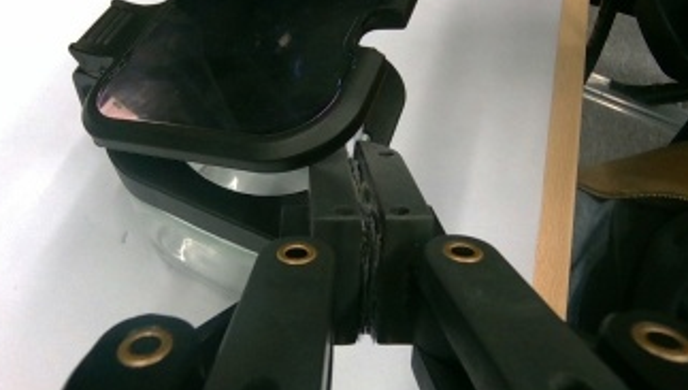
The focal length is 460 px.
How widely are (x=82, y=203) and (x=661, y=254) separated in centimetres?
32.2

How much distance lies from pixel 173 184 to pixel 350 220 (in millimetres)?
58

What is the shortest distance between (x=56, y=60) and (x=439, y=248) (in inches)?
8.92

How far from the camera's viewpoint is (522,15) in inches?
11.94

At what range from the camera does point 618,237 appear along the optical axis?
1.064 ft

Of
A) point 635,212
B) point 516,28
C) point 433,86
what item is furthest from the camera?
point 635,212

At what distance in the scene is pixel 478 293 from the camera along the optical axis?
6.4 cm

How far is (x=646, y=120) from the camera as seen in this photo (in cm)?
119.8

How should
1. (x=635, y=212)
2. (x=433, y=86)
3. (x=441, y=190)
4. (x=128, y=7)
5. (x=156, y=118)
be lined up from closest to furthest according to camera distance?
(x=156, y=118) < (x=128, y=7) < (x=441, y=190) < (x=433, y=86) < (x=635, y=212)

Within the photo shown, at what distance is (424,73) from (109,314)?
0.199 metres

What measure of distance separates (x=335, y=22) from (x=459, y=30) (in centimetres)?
19.0

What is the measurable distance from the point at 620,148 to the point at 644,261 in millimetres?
973

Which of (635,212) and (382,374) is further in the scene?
(635,212)

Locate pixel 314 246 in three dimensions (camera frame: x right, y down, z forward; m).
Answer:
(-0.005, 0.009, 0.077)

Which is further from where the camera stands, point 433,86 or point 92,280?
point 433,86

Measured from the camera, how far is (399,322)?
0.274 feet

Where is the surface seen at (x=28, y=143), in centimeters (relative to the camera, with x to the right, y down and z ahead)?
(-14.0, -2.3, 19.7)

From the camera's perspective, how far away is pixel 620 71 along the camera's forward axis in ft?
4.025

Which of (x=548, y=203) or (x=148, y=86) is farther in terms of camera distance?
(x=548, y=203)

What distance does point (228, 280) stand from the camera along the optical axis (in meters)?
0.170

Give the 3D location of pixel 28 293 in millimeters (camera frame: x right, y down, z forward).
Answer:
(-121, 38, 170)

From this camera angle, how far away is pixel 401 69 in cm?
26.1

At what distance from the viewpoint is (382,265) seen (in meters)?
0.080
